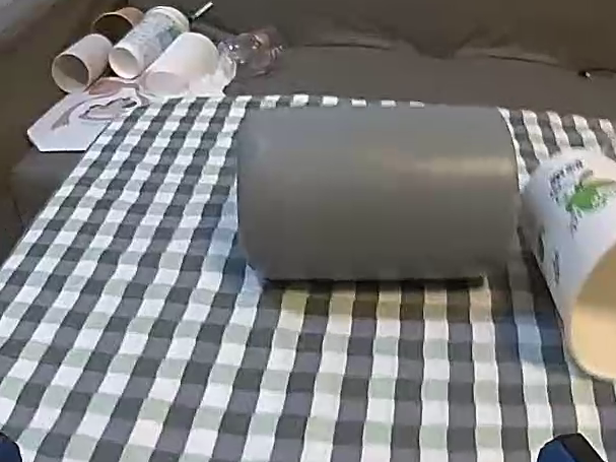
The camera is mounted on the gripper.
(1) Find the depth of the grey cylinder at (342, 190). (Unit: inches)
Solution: Roughly 8.6 in.
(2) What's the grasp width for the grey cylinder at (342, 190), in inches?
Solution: Around 2.6 in, I'd say.
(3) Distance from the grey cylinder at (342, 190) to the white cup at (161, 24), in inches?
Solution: Roughly 33.8 in in a straight line.
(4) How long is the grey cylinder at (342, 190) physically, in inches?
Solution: That's around 4.0 in.
